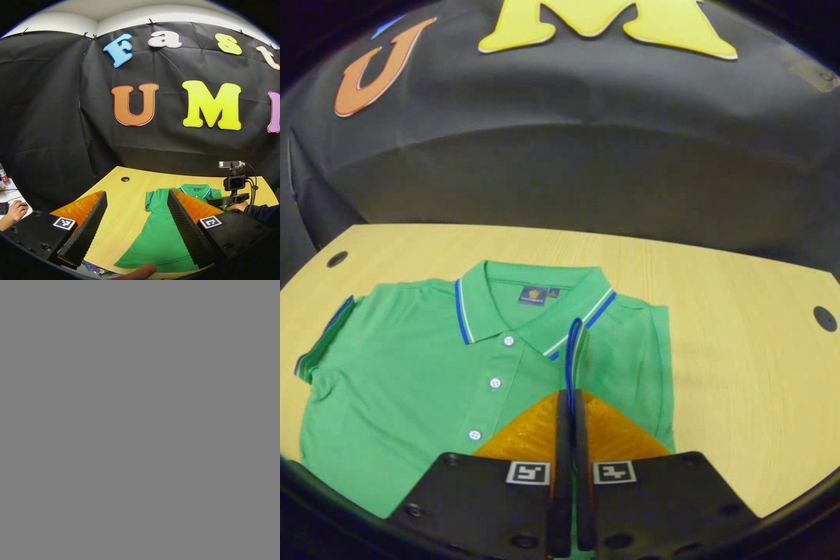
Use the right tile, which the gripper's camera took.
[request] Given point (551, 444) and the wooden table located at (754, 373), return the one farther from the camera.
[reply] The wooden table located at (754, 373)
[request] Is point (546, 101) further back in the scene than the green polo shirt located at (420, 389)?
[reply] Yes
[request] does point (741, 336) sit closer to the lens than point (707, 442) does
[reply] No
